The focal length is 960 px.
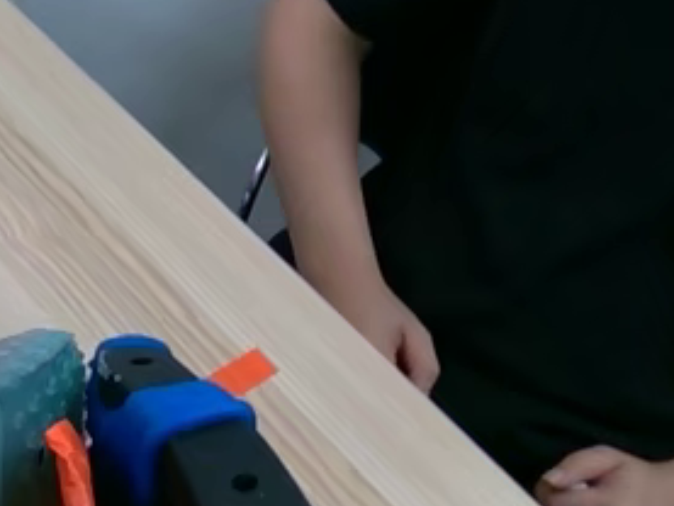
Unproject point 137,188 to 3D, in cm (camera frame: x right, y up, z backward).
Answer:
(-12.6, 4.1, -59.9)

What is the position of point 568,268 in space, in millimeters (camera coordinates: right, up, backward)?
(157, -13, -696)

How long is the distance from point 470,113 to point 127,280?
294mm

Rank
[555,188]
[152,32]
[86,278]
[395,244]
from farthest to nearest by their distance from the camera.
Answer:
[152,32] → [395,244] → [555,188] → [86,278]

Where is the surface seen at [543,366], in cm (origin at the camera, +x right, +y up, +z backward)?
(14.6, -8.3, -71.2)

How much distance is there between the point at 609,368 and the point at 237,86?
1.657 ft

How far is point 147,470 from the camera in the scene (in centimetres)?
10.0

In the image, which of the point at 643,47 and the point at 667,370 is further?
the point at 667,370

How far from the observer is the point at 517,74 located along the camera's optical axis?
27.03 inches

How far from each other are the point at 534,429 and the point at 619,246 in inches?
5.67

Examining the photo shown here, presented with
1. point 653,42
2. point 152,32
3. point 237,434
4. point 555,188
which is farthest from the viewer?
point 152,32

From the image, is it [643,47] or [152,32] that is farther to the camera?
[152,32]

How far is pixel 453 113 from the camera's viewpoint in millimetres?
728

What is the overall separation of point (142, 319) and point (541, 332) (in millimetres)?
310

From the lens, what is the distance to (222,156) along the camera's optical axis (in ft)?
3.582

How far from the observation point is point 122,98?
1017mm

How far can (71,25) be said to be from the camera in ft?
3.099

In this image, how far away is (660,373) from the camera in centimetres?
70.8

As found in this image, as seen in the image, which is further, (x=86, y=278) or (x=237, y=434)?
(x=86, y=278)

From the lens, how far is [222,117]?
1.051 meters

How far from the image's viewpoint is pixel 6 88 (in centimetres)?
62.2

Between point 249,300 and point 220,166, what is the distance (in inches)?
21.79

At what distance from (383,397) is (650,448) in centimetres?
27.8
